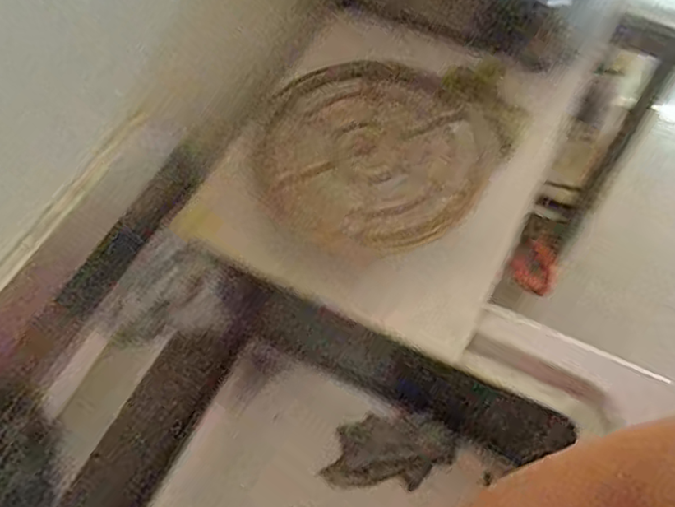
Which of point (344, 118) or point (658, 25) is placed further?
point (658, 25)

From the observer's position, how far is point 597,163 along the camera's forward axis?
4.550 ft

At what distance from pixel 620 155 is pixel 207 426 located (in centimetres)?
125.4

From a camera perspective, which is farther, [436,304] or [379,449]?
[379,449]

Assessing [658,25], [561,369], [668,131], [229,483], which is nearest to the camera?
[561,369]

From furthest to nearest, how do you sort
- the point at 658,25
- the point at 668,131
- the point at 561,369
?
the point at 668,131 → the point at 658,25 → the point at 561,369

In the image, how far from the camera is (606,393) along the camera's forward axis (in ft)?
1.974

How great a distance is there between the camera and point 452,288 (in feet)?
2.141

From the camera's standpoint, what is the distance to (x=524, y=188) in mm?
1432

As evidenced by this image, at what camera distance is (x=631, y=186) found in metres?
1.570

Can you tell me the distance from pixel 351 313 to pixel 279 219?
4.72 inches

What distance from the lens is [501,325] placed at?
2.066 ft

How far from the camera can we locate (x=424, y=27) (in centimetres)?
86.0

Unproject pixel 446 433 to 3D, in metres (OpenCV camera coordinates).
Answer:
(0.139, 0.230, 0.782)

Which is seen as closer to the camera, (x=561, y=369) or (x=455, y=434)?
(x=561, y=369)

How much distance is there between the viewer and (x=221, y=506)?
2.399ft

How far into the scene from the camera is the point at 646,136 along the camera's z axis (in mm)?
1565

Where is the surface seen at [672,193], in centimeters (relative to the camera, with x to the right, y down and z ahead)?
(88.1, -15.7, 160.6)

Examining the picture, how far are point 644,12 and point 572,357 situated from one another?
527mm

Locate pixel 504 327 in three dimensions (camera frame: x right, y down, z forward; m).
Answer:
(0.172, 0.076, 0.629)

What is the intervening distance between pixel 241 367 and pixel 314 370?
9.7cm

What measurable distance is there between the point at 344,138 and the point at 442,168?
108mm

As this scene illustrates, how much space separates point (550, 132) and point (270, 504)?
3.261 ft
